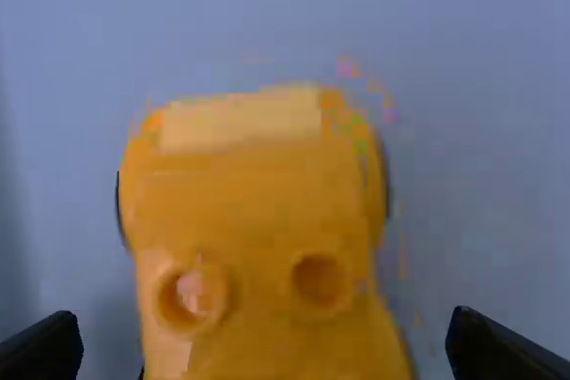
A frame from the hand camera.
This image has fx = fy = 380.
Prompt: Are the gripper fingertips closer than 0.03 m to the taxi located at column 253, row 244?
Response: No.

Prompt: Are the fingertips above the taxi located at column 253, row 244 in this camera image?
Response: No.

